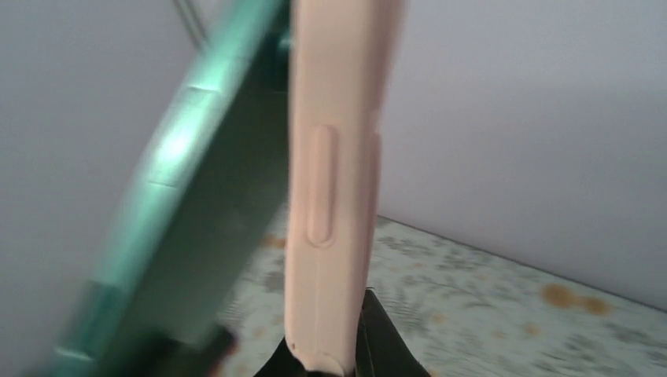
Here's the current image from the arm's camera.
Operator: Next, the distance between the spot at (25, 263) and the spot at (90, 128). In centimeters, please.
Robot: around 23.7 cm
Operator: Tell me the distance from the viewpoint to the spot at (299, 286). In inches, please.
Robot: around 2.0 in
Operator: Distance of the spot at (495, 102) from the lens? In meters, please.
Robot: around 0.378 m
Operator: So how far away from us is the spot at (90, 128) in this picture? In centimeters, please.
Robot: around 55.5 cm
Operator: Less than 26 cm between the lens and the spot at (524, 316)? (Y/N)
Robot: N
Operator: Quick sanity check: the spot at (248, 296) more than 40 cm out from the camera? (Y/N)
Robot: Y
